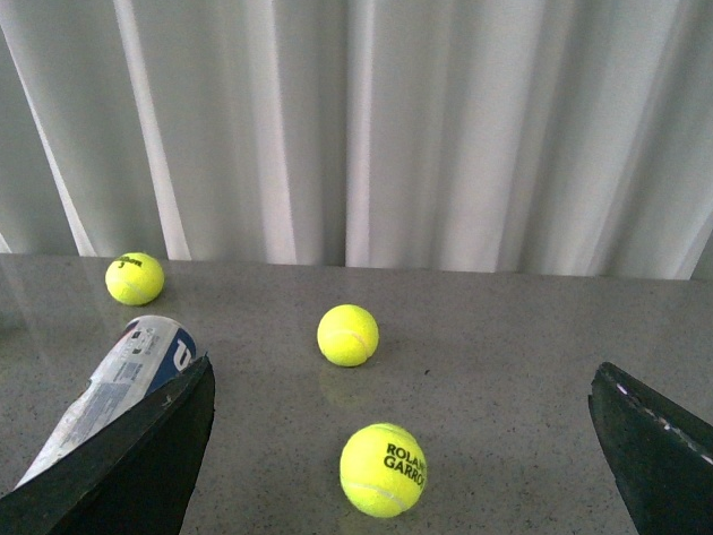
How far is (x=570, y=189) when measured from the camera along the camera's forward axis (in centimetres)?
66.1

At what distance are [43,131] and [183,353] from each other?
39.4 centimetres

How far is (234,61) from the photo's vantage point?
58.3 cm

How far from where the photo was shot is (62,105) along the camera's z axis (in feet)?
1.955

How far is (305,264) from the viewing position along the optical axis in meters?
0.732

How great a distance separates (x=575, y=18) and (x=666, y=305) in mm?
411

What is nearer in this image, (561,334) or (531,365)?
(531,365)

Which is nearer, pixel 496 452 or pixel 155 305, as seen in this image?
pixel 496 452

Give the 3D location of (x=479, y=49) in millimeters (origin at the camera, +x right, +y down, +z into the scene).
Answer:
(152, -271, 558)

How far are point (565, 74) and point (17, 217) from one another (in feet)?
2.774

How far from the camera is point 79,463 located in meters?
0.067

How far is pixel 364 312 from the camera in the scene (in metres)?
0.510

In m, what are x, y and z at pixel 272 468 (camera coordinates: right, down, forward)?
(-0.074, 0.176, 0.390)

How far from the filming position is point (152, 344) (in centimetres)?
42.6

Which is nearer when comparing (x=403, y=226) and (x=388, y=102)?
(x=388, y=102)

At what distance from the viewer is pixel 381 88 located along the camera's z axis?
566 mm

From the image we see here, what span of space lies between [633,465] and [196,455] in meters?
0.086

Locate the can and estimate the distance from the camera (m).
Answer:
(114, 385), 0.378 m
